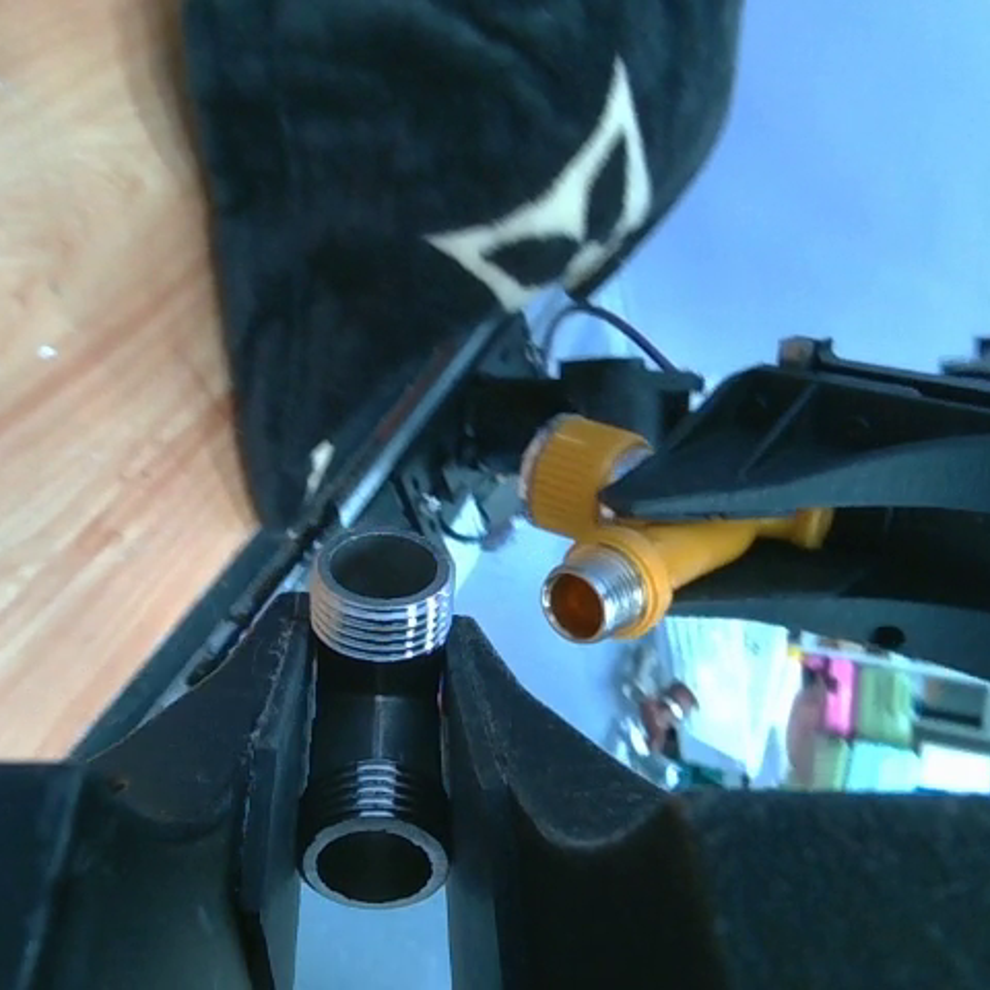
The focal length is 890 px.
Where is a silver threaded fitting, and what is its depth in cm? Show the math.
Pixel: (382, 572)
Opposite edges: (310, 596), (452, 596)
Apparent size = 452 - 310 = 142 px
Real size ≈ 1.9 cm
Depth = focal length × real size / apparent size = 890 × 1.9 / 142 = 11.9 cm
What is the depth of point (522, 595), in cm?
72.2
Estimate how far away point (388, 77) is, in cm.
35.0
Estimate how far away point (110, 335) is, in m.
0.373
